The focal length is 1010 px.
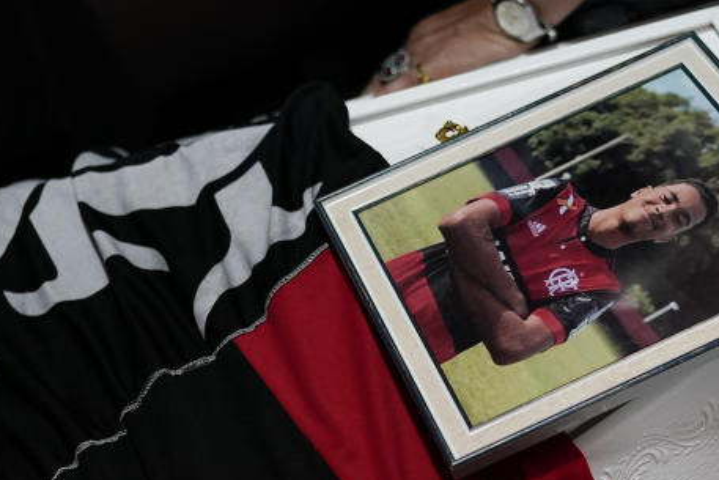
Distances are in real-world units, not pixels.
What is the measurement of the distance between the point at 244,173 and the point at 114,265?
0.43 ft

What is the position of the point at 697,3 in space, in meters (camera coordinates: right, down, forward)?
(0.34, -0.24, 1.06)

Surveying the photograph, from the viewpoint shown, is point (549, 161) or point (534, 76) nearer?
point (549, 161)

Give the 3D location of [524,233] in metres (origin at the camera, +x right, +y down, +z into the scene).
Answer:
(0.12, 0.00, 0.77)

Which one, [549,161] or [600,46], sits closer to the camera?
[549,161]

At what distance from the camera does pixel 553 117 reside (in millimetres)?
835

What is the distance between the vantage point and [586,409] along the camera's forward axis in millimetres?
700

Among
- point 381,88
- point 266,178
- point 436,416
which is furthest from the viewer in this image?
point 381,88

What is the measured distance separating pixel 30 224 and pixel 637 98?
1.69 feet

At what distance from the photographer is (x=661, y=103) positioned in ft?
2.69

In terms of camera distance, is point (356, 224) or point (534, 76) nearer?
point (356, 224)

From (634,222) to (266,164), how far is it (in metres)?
0.30

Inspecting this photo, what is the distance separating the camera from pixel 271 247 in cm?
81

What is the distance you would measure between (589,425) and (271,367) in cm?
24

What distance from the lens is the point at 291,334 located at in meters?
0.78

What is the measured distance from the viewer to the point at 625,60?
0.86m

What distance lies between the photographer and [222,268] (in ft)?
2.65

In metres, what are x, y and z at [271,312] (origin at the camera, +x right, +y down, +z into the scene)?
(-0.07, 0.06, 0.79)

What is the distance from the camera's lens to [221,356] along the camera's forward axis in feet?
2.56

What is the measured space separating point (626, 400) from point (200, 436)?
0.31 meters

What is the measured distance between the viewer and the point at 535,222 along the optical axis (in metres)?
0.78

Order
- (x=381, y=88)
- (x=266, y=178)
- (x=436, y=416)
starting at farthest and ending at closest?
1. (x=381, y=88)
2. (x=266, y=178)
3. (x=436, y=416)
